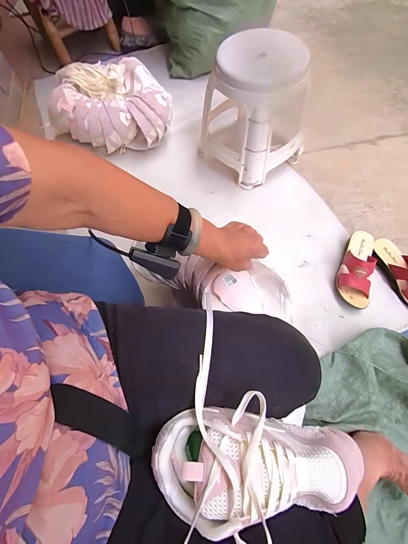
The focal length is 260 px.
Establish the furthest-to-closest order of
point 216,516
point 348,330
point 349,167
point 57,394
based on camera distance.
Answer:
point 349,167 → point 348,330 → point 216,516 → point 57,394

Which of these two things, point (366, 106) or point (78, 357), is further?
point (366, 106)

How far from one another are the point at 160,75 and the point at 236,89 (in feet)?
2.15

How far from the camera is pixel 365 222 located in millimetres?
814

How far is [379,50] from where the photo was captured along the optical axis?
47.17 inches

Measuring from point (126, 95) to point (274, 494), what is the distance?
1107 millimetres

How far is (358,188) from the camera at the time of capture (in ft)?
2.81

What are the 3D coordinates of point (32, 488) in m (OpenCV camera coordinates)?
(-0.122, 0.154, 0.184)

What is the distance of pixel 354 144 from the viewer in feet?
3.07

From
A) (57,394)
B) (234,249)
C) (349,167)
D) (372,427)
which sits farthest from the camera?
(349,167)

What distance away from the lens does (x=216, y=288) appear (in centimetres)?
52.1

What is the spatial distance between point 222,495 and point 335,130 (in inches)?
51.48

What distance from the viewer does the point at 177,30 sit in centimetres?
102.8

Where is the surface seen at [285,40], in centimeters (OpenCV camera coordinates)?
(22.0, -62.4, 69.9)

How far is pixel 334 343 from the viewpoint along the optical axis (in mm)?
662

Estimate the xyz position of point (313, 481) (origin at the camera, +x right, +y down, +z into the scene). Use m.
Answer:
(0.113, 0.216, 0.267)

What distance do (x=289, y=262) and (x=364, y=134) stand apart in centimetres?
73.2

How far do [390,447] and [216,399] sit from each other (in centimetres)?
44.7

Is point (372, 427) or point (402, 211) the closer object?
point (372, 427)

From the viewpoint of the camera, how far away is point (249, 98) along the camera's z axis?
658mm

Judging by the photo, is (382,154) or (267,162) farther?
(382,154)

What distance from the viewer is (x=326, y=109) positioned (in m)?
1.11

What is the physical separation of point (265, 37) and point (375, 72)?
28.29 inches
